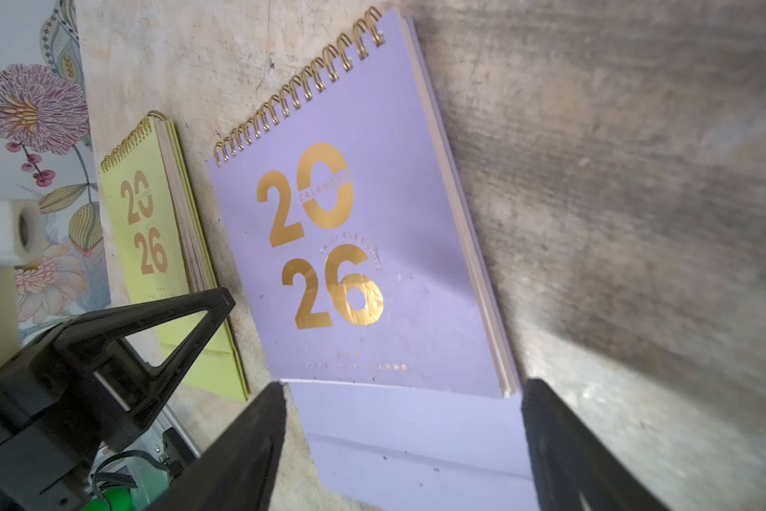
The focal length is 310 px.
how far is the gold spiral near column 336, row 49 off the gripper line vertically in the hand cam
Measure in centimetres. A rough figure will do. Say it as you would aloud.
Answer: Up nine centimetres
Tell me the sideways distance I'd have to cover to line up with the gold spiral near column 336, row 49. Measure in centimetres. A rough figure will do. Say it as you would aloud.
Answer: Left three centimetres
